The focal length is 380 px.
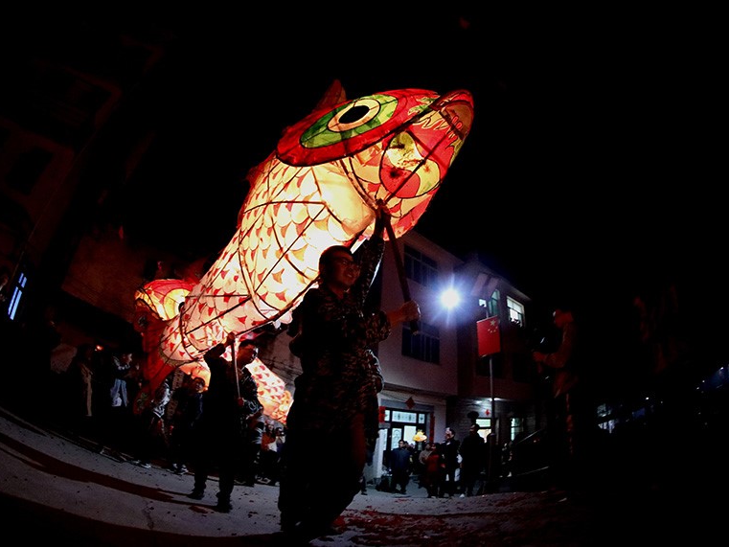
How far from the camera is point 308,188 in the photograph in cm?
350

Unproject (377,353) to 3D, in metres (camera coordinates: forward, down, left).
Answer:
(19.40, 4.10, -0.69)

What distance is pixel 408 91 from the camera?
3316 millimetres

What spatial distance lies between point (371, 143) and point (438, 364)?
72.9 feet

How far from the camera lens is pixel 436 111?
3.09 meters

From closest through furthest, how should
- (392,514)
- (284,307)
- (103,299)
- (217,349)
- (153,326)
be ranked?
1. (284,307)
2. (217,349)
3. (392,514)
4. (153,326)
5. (103,299)

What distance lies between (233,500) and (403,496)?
925 cm

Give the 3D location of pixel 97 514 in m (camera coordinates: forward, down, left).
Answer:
(2.34, 1.52, 1.69)

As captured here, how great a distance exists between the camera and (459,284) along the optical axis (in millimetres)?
26209

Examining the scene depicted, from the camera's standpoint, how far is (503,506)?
4820 millimetres

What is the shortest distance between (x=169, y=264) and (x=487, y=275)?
18486 millimetres

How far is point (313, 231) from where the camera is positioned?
3.38 metres

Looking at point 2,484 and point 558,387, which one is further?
point 558,387

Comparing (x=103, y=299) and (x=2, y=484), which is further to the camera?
(x=103, y=299)

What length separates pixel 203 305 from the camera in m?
4.00

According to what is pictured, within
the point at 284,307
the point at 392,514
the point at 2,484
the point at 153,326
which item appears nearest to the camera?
the point at 2,484

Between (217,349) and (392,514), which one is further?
(392,514)

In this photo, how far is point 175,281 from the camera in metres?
7.07

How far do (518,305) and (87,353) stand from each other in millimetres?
29843

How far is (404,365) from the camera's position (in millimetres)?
20884

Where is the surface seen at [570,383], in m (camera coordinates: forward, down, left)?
(5.35, 1.56, -2.91)

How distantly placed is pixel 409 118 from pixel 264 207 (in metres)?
1.62

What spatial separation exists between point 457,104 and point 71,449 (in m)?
6.75
